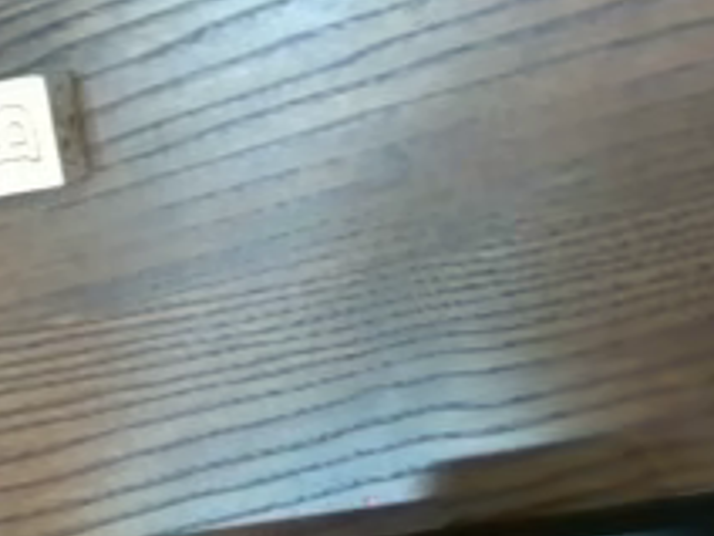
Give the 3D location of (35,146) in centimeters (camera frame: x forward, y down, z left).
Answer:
(28.5, -3.3, 8.7)

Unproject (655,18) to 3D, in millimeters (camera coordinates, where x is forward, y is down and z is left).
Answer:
(306, -66, -77)

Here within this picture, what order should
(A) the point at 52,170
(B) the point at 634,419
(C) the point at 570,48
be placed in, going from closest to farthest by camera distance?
(A) the point at 52,170, (C) the point at 570,48, (B) the point at 634,419

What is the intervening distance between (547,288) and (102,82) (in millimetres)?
140

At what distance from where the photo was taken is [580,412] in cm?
32.9

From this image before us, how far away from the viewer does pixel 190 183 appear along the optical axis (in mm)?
317

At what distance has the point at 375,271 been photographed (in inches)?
12.65

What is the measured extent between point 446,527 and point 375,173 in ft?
0.35

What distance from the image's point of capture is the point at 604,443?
331 mm

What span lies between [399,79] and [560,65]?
0.04m

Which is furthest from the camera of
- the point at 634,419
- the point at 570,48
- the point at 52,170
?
the point at 634,419

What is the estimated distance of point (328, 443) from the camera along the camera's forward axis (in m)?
0.33

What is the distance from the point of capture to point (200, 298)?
0.32 metres

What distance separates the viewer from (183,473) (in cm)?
33.6

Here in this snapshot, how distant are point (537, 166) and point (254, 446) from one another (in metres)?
0.12

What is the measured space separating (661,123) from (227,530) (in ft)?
0.57

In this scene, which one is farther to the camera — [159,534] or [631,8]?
[159,534]

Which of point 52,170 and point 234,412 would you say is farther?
point 234,412

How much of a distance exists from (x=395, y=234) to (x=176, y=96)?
74mm

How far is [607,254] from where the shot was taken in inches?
12.56

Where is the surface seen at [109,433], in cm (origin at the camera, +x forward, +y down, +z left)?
(33.4, 5.1, 7.7)

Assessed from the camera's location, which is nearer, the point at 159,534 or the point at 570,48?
the point at 570,48

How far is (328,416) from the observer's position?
0.33m
